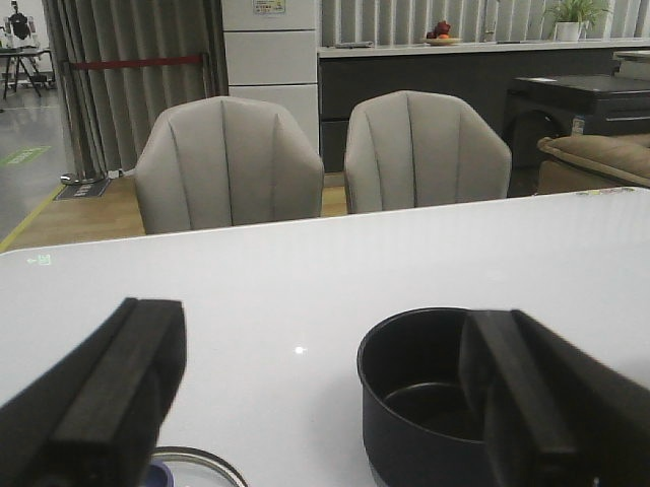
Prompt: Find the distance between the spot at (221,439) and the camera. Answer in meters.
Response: 0.453 m

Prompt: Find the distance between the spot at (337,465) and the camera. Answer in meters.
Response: 0.422 m

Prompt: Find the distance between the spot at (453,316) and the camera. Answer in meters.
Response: 0.477 m

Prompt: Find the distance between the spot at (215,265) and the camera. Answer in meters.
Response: 0.778 m

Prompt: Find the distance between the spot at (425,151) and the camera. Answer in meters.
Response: 1.369 m

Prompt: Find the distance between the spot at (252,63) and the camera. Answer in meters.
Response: 2.651 m

